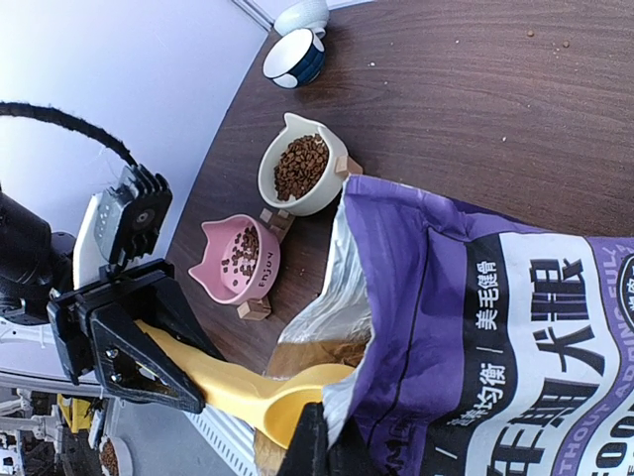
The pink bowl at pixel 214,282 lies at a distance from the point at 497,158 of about 42 centimetres.
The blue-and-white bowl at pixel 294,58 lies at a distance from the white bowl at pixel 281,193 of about 24 centimetres.
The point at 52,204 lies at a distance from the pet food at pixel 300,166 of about 52 centimetres.
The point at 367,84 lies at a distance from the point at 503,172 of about 25 centimetres.
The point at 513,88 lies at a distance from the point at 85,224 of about 43 centimetres.
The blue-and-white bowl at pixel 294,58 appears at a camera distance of 50 centimetres.
